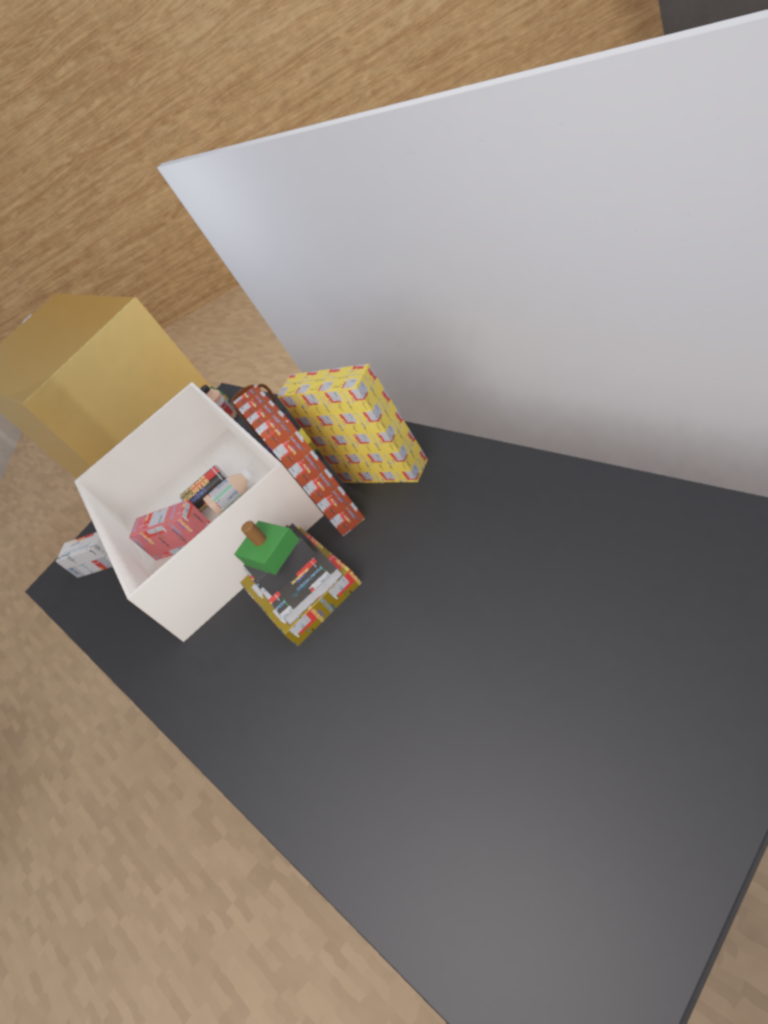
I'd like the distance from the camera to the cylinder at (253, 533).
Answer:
1.25 m
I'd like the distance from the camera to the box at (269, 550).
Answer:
1.25 m
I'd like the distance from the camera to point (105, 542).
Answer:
1.52 m
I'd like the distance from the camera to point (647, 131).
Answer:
0.98 m
